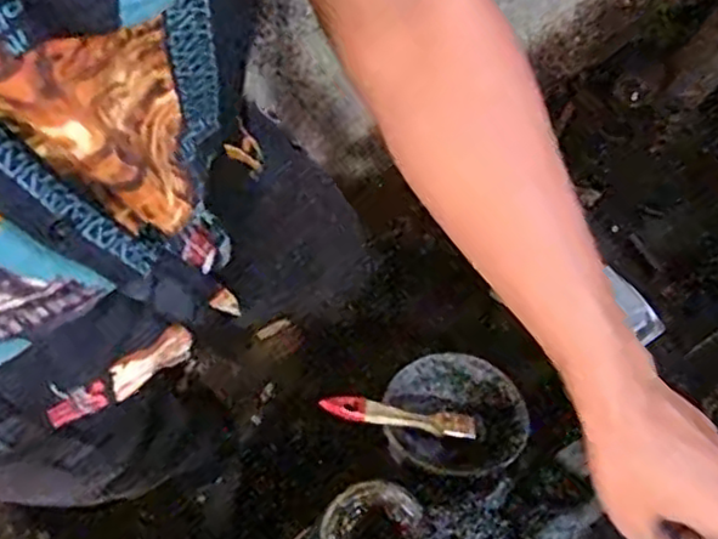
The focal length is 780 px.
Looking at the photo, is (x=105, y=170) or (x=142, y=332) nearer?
(x=105, y=170)

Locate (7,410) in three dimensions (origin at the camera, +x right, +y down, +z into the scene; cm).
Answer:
(-21.4, 8.6, 48.3)

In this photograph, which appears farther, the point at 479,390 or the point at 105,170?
the point at 479,390

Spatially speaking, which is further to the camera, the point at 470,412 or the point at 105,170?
the point at 470,412

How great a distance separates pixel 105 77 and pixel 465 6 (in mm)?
160

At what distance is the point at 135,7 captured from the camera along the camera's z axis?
28.3 centimetres

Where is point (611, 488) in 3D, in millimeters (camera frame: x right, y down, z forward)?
(138, 120, 419)

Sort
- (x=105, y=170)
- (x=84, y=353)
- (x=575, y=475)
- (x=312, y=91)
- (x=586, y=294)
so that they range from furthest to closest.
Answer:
(x=312, y=91) → (x=575, y=475) → (x=84, y=353) → (x=586, y=294) → (x=105, y=170)

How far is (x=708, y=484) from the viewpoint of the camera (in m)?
0.41

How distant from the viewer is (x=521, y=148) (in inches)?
14.88

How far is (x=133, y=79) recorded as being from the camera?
34.1 cm

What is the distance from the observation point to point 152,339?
0.51m

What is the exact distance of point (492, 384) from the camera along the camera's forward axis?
2.308ft

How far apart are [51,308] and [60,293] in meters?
0.01

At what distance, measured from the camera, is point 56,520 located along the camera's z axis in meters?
0.66

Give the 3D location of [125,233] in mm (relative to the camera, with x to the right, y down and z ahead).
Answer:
(-111, -17, 379)

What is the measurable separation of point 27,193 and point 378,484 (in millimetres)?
395

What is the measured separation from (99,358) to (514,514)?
330 mm

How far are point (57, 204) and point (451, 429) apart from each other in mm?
440

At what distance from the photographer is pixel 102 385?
522 millimetres

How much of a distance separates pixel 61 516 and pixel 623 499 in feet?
1.56

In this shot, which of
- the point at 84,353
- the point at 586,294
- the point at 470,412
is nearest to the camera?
the point at 586,294

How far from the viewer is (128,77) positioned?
33.5 centimetres
